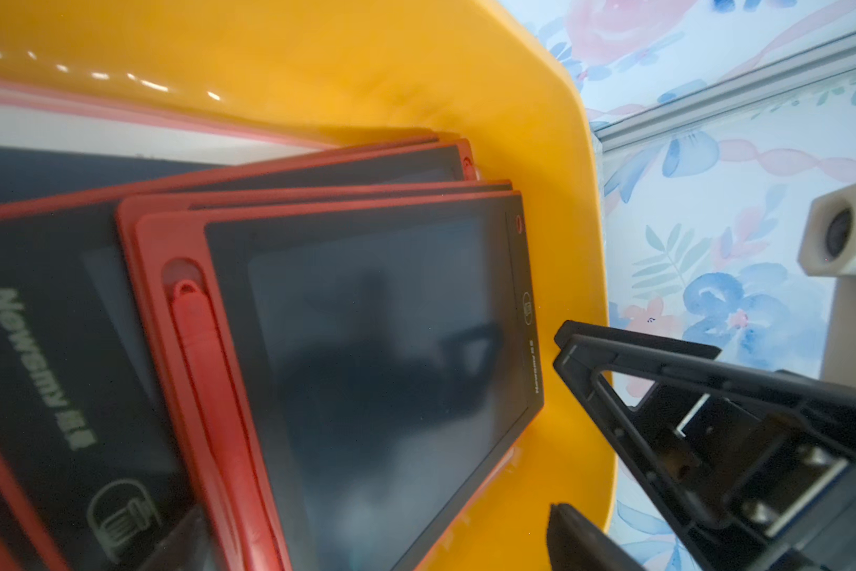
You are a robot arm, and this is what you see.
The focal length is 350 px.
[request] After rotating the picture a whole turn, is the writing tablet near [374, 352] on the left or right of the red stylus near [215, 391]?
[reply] right
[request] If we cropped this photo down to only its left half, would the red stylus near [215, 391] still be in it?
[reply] yes
